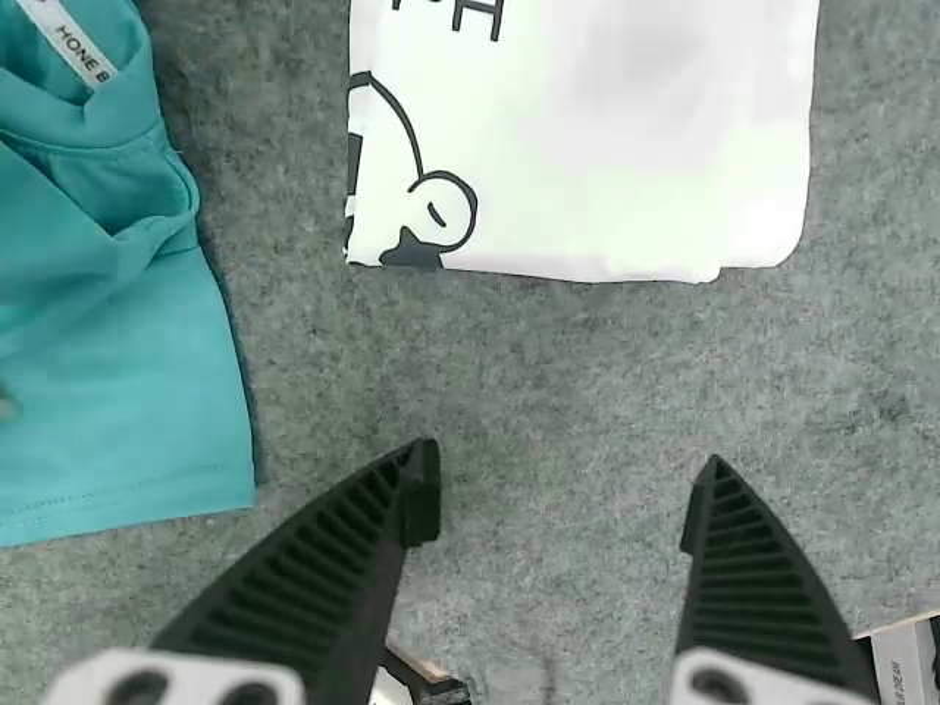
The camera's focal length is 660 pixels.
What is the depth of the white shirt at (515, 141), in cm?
22.6
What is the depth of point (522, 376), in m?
0.262
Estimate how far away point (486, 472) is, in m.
0.267
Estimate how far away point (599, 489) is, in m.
0.274
